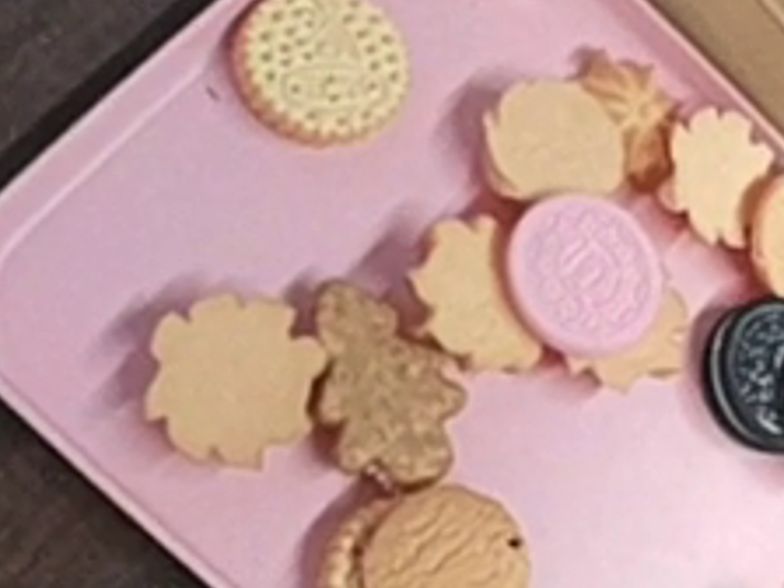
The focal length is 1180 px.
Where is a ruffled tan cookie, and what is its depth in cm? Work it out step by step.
Location: (463, 281)
Endpoints: (442, 222), (494, 370)
Size in the image = √((494 − 442)² + (370 − 222)²) = 157 px
Actual size ≈ 4.1 cm
Distance from the camera = focal length × actual size / size in the image = 1180 × 4.1 / 157 = 30.8 cm
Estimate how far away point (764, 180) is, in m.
0.347
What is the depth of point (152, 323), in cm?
28.7
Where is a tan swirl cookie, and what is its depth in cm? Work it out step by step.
Location: (229, 393)
Endpoints: (223, 460), (247, 298)
Size in the image = √((247 − 223)² + (460 − 298)²) = 164 px
Actual size ≈ 4.0 cm
Distance from the camera = focal length × actual size / size in the image = 1180 × 4.0 / 164 = 28.8 cm
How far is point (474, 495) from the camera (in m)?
0.289
